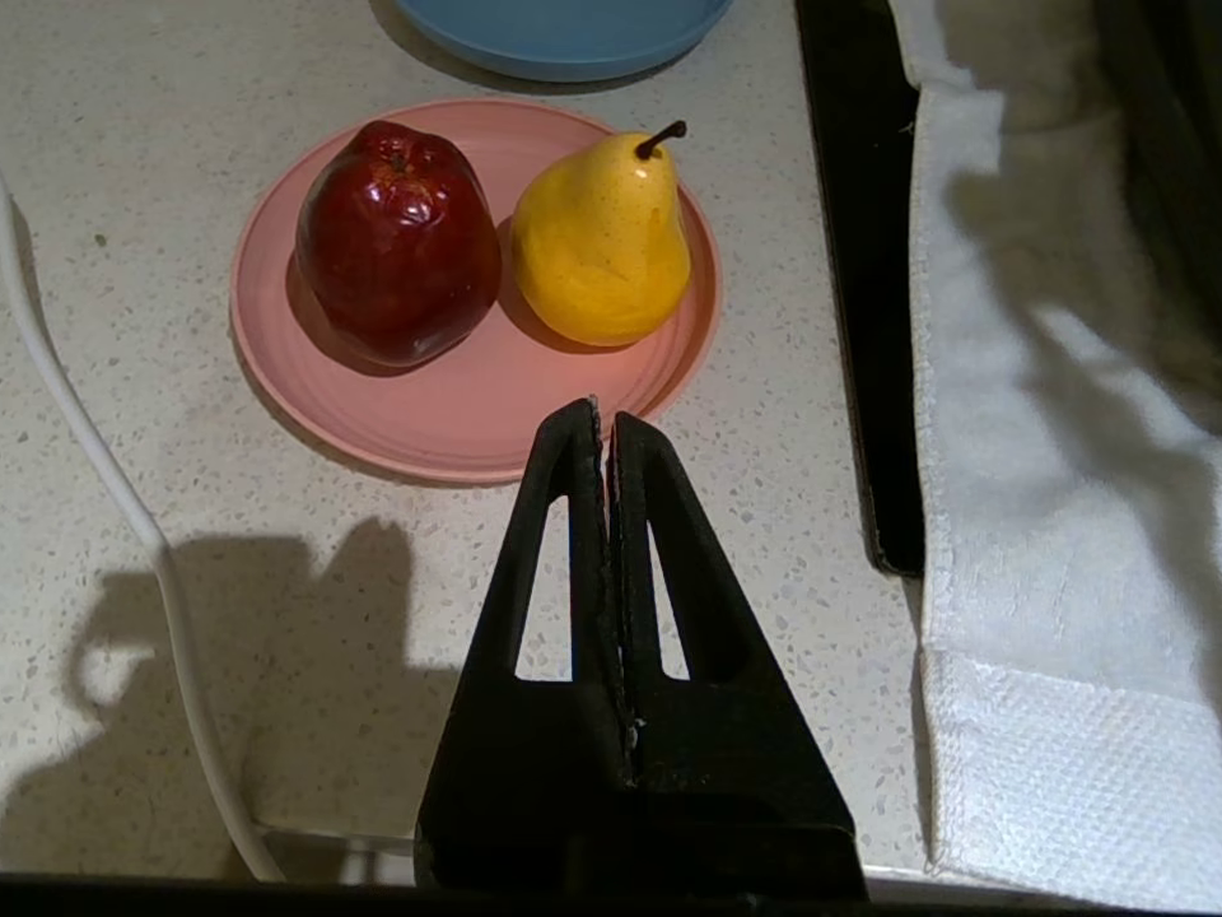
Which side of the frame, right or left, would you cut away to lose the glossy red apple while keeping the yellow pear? left
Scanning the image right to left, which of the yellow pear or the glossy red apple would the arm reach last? the glossy red apple
